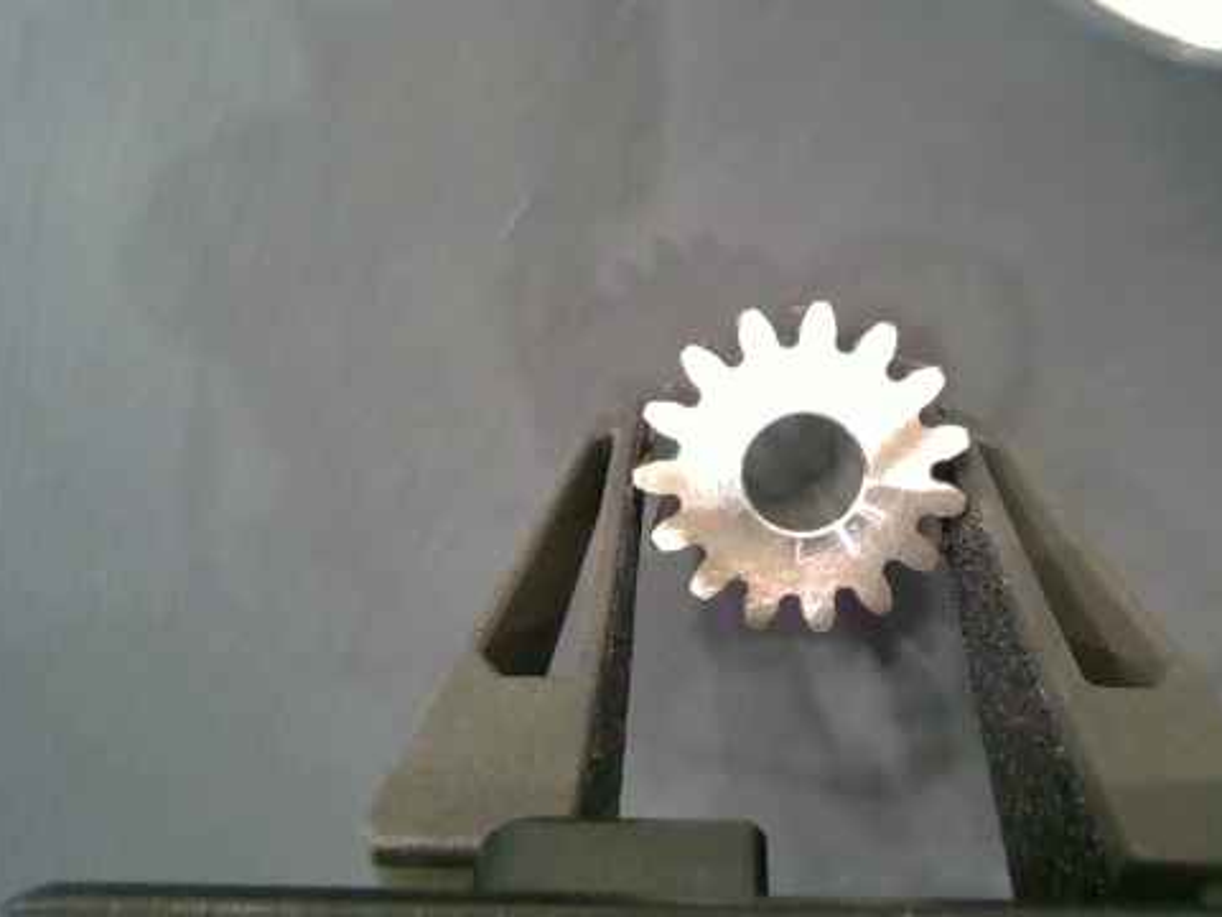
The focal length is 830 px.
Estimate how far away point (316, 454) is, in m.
0.164
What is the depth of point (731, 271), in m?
0.158
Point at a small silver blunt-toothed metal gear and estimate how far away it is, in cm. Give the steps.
Location: (851, 431)
Edge pixels: (754, 312), (842, 589)
Span in the image = √((842 − 754)² + (589 − 312)²) = 291 px
Real span ≈ 3.7 cm
Depth = focal length × real span ÷ span in the image = 830 × 3.7 ÷ 291 = 10.6 cm
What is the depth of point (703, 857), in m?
0.061
